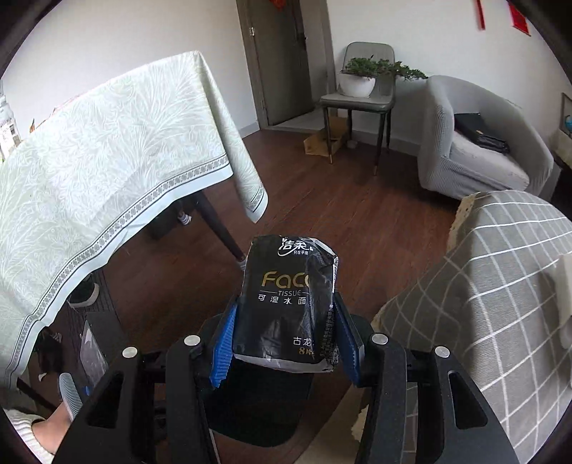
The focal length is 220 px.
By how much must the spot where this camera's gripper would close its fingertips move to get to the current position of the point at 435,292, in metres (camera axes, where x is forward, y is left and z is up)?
(0.032, -0.135, -0.010)

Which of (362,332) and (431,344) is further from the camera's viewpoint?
(431,344)

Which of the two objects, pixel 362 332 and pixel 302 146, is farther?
pixel 302 146

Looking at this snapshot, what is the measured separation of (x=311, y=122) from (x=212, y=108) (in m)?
1.933

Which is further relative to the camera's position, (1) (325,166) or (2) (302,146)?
(2) (302,146)

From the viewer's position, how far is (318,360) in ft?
0.293

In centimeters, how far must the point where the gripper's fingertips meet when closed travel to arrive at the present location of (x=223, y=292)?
68.9

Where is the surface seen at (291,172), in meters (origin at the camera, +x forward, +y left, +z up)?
(1.305, -0.037, 0.417)

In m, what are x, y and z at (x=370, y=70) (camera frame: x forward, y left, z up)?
(0.805, -0.437, 0.870)

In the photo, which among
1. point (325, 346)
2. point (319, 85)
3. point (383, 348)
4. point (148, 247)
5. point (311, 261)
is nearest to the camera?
point (383, 348)

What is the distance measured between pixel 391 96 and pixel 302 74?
1584 mm

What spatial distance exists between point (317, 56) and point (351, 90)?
1.552 meters

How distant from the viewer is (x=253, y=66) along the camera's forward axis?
1608mm

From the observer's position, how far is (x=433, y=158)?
746 mm

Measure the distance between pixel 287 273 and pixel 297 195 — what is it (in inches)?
41.01

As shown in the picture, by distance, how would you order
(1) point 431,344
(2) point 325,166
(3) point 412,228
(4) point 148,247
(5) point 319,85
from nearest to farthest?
1. (1) point 431,344
2. (3) point 412,228
3. (4) point 148,247
4. (2) point 325,166
5. (5) point 319,85

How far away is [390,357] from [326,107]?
135.5 centimetres

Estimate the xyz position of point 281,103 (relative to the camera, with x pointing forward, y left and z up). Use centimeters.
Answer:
(206.5, 4.4, 149.9)

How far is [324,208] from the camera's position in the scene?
3.335ft

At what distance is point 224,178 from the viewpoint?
42.7 centimetres

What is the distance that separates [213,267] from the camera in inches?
33.59

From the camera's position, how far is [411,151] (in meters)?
1.304

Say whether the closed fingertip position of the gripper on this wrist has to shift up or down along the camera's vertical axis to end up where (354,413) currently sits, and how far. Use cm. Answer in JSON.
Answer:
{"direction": "down", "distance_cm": 41.8}

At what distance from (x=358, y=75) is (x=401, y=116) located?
19.15 inches

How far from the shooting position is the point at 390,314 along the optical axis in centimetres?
24.9

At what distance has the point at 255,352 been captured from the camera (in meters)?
0.092

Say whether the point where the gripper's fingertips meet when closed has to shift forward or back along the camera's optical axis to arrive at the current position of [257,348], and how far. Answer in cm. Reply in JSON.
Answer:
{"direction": "back", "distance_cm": 3.7}
